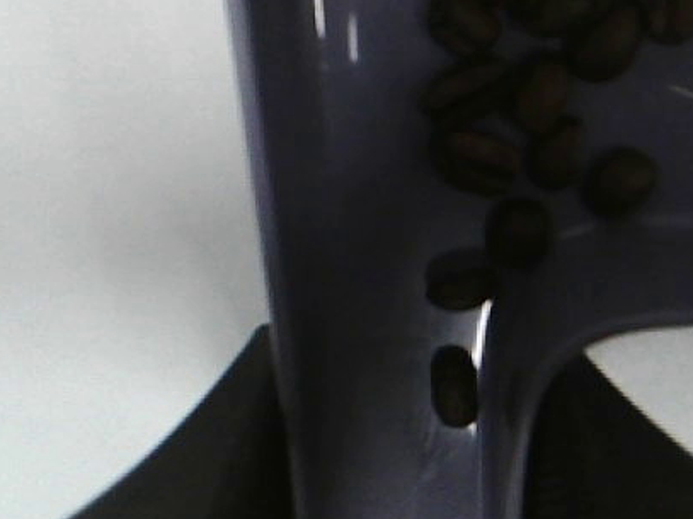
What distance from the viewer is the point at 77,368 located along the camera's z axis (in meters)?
0.136

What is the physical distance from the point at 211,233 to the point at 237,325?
0.015 m

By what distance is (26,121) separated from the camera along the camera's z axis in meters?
0.117

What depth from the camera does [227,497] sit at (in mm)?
80

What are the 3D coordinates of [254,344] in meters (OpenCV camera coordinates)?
(-0.012, 0.011, 0.112)

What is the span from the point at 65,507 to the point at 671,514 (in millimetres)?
109

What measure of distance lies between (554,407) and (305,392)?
47 mm

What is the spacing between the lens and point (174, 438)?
91 millimetres

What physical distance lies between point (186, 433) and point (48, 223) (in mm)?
48

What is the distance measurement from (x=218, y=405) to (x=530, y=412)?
38 mm

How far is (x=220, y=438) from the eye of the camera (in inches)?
3.55

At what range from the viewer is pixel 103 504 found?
0.262ft

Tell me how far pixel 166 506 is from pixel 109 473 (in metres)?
0.072

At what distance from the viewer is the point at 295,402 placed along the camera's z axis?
4.39 inches

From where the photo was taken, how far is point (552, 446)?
0.316 ft

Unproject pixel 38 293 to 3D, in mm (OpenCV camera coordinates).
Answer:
(-46, 5, 130)

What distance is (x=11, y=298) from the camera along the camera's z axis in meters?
0.132

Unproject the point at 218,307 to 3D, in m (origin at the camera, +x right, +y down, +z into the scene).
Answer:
(-0.019, 0.007, 0.127)
